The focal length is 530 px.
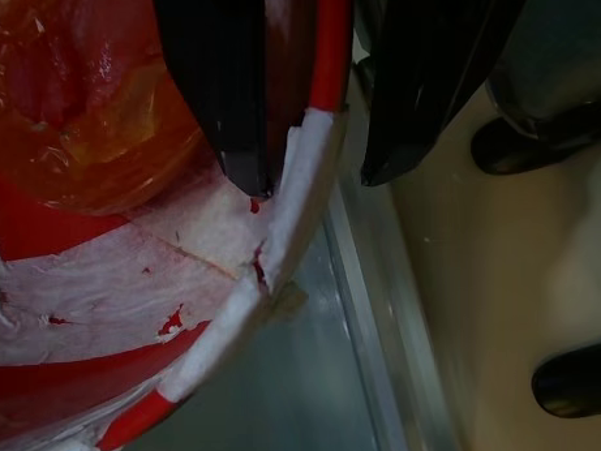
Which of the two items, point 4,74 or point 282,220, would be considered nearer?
point 282,220

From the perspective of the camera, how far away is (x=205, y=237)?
13.4 cm

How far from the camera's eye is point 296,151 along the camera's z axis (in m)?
0.078

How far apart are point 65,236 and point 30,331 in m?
0.028

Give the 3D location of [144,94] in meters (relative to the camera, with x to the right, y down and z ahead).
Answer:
(-0.033, -0.028, 0.110)

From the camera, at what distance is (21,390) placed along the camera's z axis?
128 mm

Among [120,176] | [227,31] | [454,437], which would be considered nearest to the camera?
[227,31]

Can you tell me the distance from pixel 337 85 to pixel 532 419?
634mm

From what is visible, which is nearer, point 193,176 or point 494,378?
point 193,176

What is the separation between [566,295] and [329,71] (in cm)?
60.6

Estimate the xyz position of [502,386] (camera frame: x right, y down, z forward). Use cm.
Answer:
(23.2, 18.6, 61.7)

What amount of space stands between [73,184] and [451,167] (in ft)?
1.917

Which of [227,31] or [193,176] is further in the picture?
[193,176]

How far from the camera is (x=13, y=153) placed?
4.64 inches

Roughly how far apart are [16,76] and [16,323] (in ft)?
0.221

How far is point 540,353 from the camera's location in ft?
1.992

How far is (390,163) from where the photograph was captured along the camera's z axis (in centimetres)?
8.9

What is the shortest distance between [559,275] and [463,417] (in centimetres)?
19.6

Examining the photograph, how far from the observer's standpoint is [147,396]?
79 mm

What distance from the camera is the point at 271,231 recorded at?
81mm

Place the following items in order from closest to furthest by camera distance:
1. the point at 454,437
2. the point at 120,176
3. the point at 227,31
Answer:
the point at 227,31, the point at 120,176, the point at 454,437

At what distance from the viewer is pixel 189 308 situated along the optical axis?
13.4cm

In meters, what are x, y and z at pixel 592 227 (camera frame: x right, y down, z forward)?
(0.318, 0.003, 0.595)
